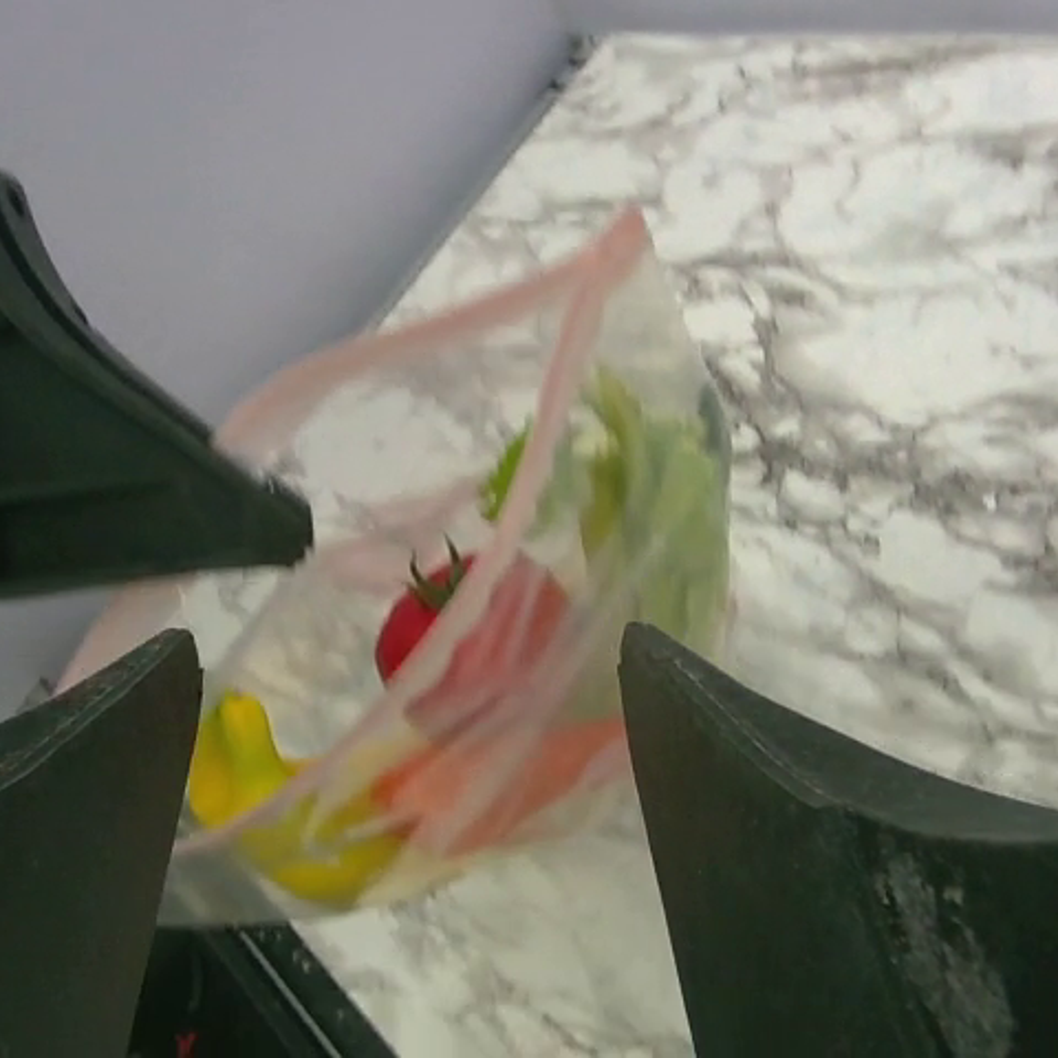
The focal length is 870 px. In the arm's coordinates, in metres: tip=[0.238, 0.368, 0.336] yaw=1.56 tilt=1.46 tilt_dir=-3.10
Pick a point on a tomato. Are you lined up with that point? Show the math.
Tomato: pixel (497, 666)
Going straight down, the gripper lands at: (468, 696)
Gap right in the picture ≈ 0.006 m
Gap up in the picture ≈ 0.005 m
Picture right, in the arm's axes = (cos(yaw), sin(yaw)) = (cos(1.56), sin(1.56)) = (0.011, 1.000)
Picture up, in the arm's axes = (-sin(yaw), cos(yaw)) = (-1.000, 0.011)
Move = gap right × picture right + gap up × picture up = 0.006 × (0.011, 1.000) + 0.005 × (-1.000, 0.011) = (-0.005, 0.006) m
New position = tip + move = (0.238, 0.368) + (-0.005, 0.006) = (0.233, 0.374) m
Distance to move = √((-0.005)² + 0.006²) = 0.008 m
Lined up (within 0.02 m)? 0.008 < 0.02, so yes
